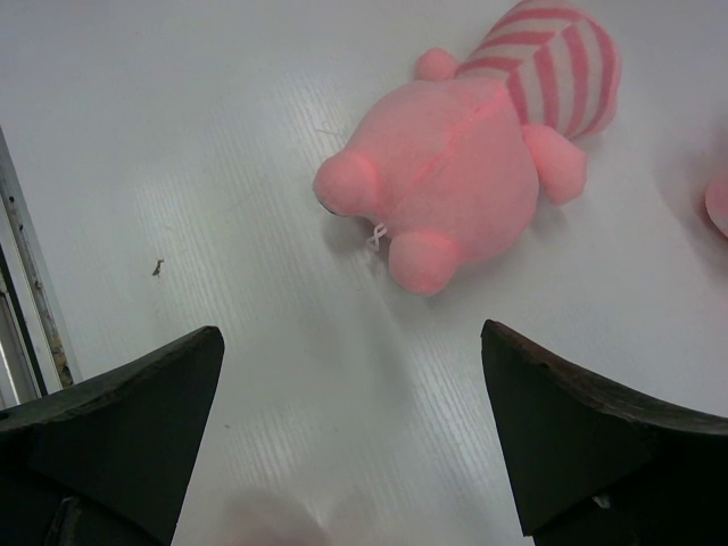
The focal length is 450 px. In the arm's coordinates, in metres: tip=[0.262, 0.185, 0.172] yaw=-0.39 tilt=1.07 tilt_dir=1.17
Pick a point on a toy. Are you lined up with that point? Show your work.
Toy: pixel (448, 158)
Going straight down, the gripper lands at: (355, 349)
Offset right in the image ≈ 0.050 m
Offset up in the image ≈ 0.094 m
Image right, in the arm's axes = (cos(yaw), sin(yaw)) = (cos(-0.39), sin(-0.39)) = (0.925, -0.380)
Image up, in the arm's axes = (-sin(yaw), cos(yaw)) = (0.380, 0.925)
Move = offset right * image right + offset up * image up = 0.050 * (0.925, -0.380) + 0.094 * (0.380, 0.925) = (0.082, 0.068) m
Target = tip + move = (0.262, 0.185) + (0.082, 0.068) = (0.344, 0.253) m
Distance to move = sqrt(0.082^2 + 0.068^2) = 0.107 m
Lined up (within 0.02 m)? 0.107 >= 0.02, so no
